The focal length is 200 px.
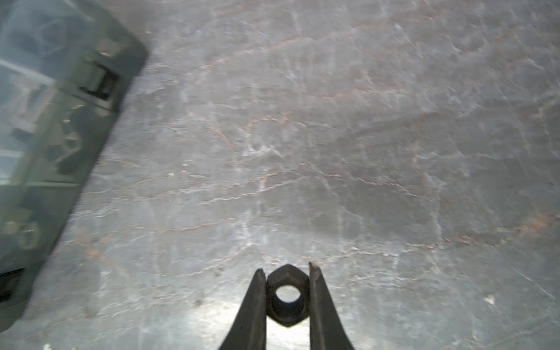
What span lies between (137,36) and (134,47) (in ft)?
0.112

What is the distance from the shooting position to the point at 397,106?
6.24 inches

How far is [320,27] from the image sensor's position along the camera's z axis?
0.177 metres

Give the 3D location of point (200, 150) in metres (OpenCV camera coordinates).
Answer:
(-0.080, -0.015, 0.182)

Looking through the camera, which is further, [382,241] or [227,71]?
[227,71]

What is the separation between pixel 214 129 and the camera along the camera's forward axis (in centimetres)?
18.2

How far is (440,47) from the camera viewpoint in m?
0.158

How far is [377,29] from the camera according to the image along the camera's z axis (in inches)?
6.62

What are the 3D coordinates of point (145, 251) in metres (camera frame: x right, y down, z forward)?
(-0.129, 0.072, 0.180)

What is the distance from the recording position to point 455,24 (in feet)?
0.520

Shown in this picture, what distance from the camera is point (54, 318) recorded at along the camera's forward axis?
0.618 feet

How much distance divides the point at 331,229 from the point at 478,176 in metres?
0.112

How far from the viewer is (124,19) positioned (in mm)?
215

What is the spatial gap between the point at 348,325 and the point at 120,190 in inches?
9.06

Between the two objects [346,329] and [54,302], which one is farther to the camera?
[54,302]

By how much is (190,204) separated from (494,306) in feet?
0.783

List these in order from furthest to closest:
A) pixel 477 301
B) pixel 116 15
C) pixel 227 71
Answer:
pixel 116 15, pixel 227 71, pixel 477 301

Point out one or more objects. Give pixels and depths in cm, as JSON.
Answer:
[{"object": "black nut", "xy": [287, 316], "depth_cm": 8.9}]
